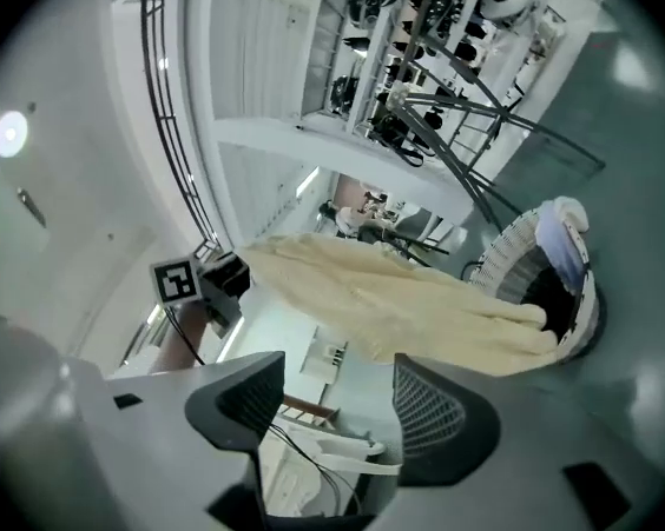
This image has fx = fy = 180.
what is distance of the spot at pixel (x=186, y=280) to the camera Close to 0.21 metres.
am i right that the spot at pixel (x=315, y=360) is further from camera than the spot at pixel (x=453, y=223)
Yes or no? Yes
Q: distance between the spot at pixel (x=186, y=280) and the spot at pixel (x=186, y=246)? Best guess: 5.65 metres.
